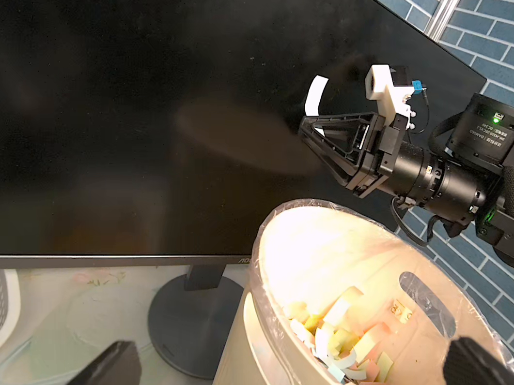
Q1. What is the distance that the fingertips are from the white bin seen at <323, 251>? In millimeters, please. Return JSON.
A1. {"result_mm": 338}

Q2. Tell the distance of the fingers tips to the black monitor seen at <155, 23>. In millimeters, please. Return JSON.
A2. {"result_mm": 270}

